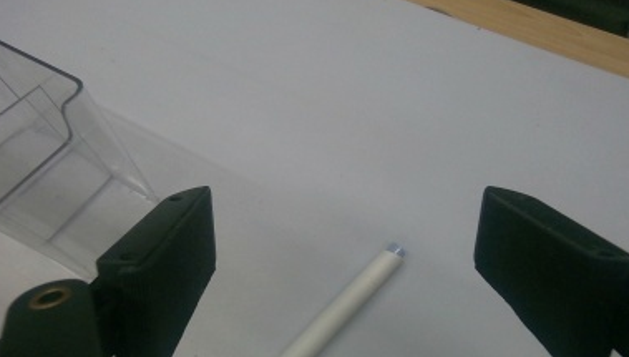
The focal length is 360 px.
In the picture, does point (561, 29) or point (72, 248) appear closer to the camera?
point (72, 248)

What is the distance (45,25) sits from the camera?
31.3 cm

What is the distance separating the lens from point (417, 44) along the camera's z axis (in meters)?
0.327

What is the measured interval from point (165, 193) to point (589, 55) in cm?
41.0

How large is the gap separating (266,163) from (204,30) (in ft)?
0.506

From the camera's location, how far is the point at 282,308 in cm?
19.9

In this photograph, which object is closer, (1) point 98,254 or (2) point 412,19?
(1) point 98,254

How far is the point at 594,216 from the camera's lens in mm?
242

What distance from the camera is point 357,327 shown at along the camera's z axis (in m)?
0.196

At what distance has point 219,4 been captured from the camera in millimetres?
343

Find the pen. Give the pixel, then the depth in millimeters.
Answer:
[332, 314], 189 millimeters

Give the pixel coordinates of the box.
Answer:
(34, 163)

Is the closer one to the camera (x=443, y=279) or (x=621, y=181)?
(x=443, y=279)

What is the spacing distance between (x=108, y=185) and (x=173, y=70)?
0.112 metres

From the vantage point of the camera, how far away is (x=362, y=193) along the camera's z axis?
24.2 centimetres

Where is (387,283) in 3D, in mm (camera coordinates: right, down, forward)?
(42, 61, 210)

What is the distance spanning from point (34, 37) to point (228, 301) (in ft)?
0.953

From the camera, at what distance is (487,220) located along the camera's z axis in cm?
9.1

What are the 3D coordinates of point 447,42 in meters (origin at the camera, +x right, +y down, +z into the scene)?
(0.120, -0.123, 0.329)
